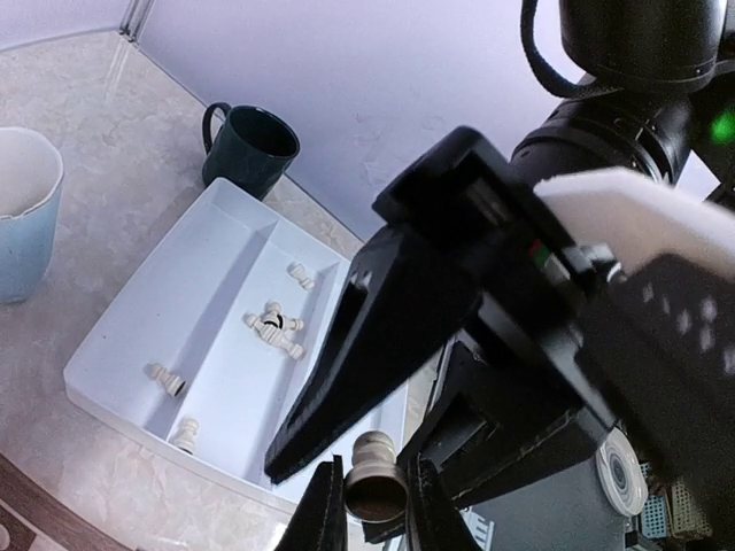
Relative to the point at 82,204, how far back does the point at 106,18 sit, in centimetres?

17.5 cm

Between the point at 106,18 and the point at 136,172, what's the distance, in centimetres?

39.2 cm

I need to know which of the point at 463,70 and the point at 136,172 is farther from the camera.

The point at 463,70

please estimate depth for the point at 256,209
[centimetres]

41.4 cm

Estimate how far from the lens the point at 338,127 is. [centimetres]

56.6 cm

